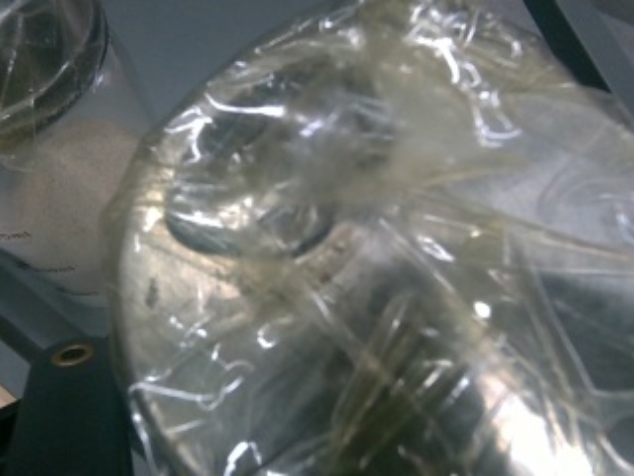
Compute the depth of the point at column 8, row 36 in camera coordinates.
approximately 7.6 cm
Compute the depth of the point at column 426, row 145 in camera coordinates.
approximately 16.8 cm
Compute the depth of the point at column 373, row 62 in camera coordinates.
approximately 18.3 cm
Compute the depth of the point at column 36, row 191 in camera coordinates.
approximately 9.9 cm
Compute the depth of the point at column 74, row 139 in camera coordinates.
approximately 10.0 cm
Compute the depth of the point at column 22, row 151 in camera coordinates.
approximately 9.0 cm
